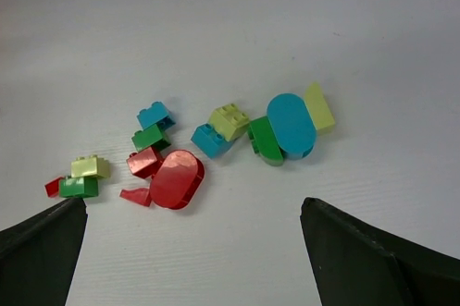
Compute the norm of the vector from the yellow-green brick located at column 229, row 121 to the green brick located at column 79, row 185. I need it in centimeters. Roughly 17.5cm.
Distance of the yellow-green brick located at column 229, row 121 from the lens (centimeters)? Roughly 36.6cm.
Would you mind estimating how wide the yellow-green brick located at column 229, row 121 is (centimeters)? Roughly 3.7cm.
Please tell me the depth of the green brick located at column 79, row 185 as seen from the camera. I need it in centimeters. Roughly 39.5cm.
